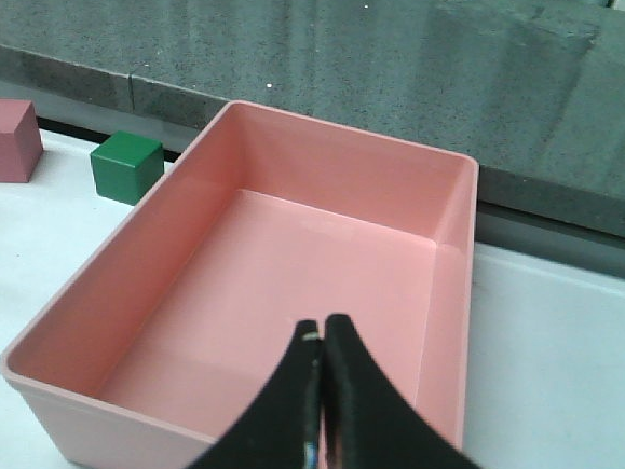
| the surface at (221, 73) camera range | 55.8 cm |
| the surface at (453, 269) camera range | 42.0 cm |
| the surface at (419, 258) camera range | 51.5 cm |
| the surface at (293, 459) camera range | 6.6 cm |
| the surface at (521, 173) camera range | 48.8 cm |
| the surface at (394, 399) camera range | 8.2 cm |
